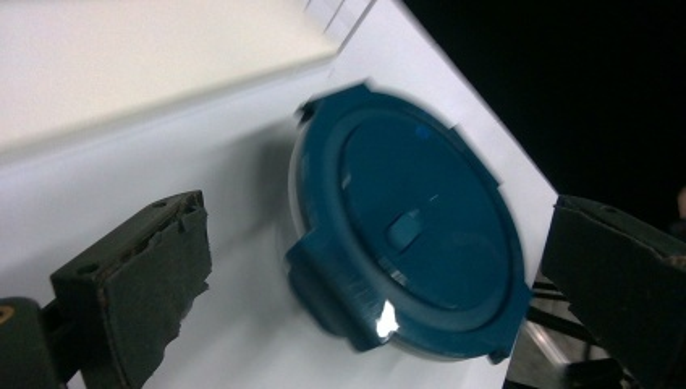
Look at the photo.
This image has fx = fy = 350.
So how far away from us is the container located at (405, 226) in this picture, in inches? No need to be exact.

Looks like 6 inches.

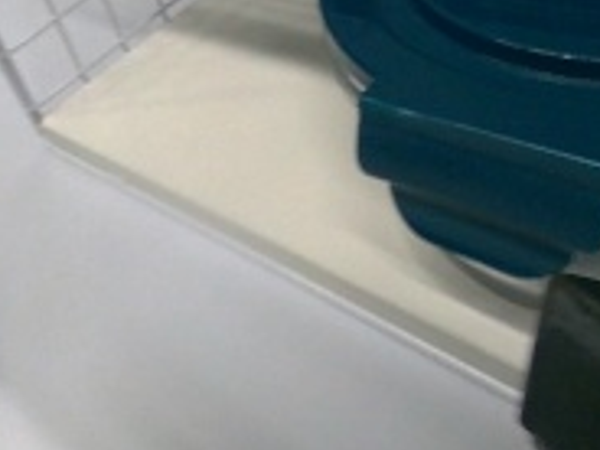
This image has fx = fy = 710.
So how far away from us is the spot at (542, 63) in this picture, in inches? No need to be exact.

Looks like 6 inches.

